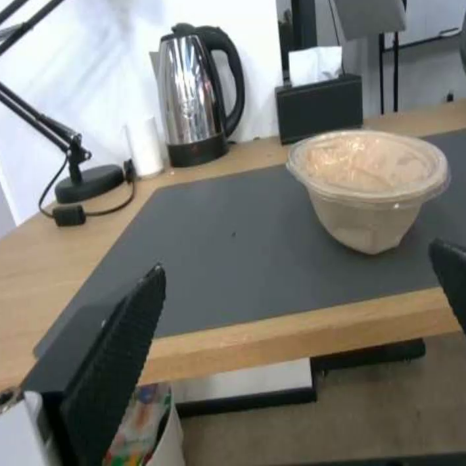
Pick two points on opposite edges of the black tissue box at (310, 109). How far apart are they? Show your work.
Real size ≈ 19.5 cm
Edges: (278, 116), (361, 100)
Apparent size = √((361 − 278)² + (116 − 100)²) = 85 px
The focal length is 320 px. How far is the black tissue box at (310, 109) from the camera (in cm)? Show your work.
Depth = focal length × real size / apparent size = 320 × 19.5 / 85 = 73.4 cm
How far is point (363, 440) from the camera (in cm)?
109.6
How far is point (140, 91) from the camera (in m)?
0.845
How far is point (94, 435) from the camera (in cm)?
7.5
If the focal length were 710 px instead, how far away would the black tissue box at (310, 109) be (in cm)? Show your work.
Depth = focal length × real size / apparent size = 710 × 19.5 / 85 = 162.9 cm
